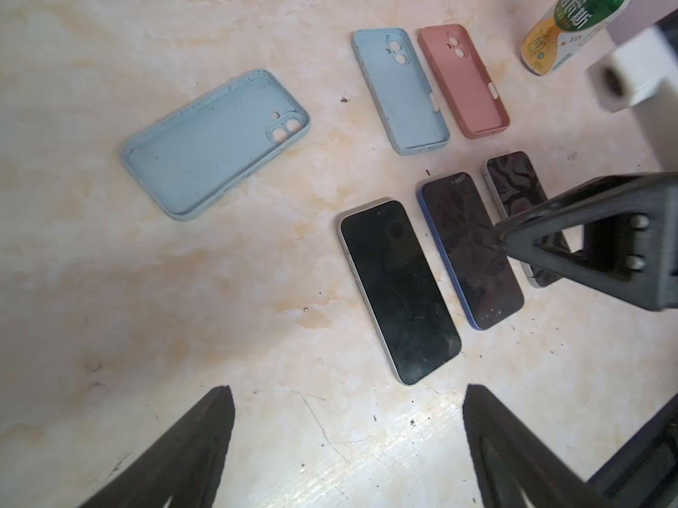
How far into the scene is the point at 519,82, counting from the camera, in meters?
0.383 m
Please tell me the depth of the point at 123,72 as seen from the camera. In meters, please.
0.239 m
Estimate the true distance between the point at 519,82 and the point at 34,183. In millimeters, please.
532 mm
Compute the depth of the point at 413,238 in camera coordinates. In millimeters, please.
271 mm
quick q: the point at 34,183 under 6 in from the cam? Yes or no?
No
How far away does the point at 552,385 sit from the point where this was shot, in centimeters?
28.4 cm
